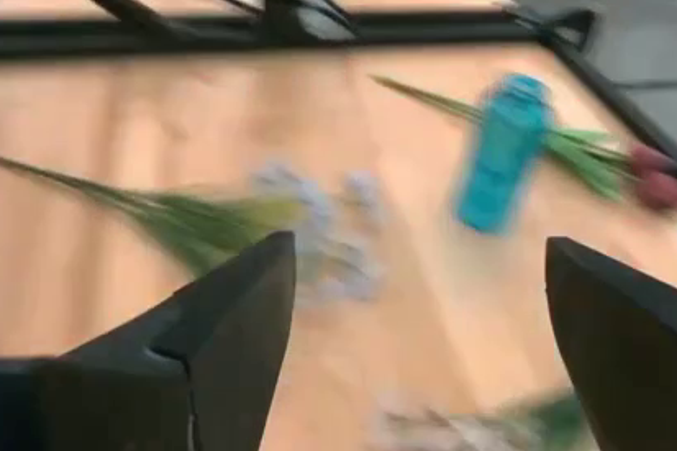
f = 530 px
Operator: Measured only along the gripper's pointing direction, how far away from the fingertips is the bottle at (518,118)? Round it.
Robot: The gripper's remaining advance to be level with the bottle at (518,118) is 28cm.
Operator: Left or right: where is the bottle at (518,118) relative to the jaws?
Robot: Measured against the claw, the bottle at (518,118) lies right.
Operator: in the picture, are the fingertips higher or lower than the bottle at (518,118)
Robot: The fingertips are lower in the picture.
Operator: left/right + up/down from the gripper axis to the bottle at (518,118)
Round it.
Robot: The alignment correction needed for the bottle at (518,118) in the gripper frame is 10cm to the right and 5cm down.
